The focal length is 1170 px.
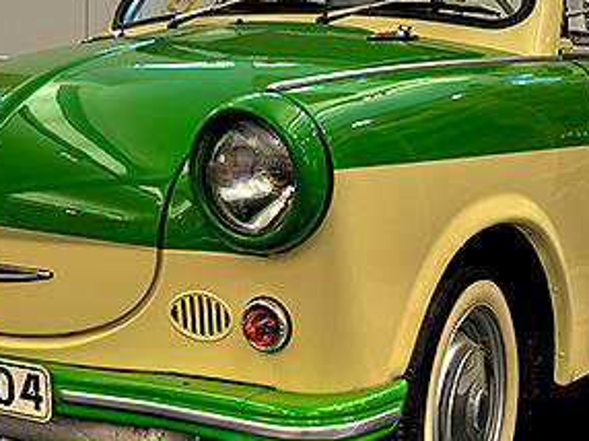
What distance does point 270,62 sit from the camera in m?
2.58

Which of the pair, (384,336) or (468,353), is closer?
(384,336)

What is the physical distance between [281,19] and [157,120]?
37.3 inches

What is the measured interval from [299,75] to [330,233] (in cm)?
48

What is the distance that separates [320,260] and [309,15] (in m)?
1.21

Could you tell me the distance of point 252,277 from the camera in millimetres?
2156

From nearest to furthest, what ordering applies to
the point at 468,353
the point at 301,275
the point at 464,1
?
the point at 301,275 < the point at 468,353 < the point at 464,1

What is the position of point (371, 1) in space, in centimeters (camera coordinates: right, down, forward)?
(21, -60, 316)

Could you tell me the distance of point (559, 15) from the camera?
307cm

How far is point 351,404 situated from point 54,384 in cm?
59

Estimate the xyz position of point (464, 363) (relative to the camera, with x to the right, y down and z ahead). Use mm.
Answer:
(376, 316, 2623)

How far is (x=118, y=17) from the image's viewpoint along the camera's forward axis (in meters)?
3.60

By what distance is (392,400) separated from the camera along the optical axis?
2.21 m

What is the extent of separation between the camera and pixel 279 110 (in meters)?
2.08

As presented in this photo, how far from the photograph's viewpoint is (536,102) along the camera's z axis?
8.93ft

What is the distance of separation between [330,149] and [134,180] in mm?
417

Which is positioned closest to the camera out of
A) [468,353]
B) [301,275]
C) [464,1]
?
[301,275]

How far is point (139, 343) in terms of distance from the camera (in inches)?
89.4

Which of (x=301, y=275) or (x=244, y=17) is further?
(x=244, y=17)

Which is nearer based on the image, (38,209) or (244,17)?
(38,209)

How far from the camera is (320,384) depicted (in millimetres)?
2146

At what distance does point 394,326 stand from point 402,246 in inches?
6.0

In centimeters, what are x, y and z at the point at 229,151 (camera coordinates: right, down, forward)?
(-12, -13, 214)
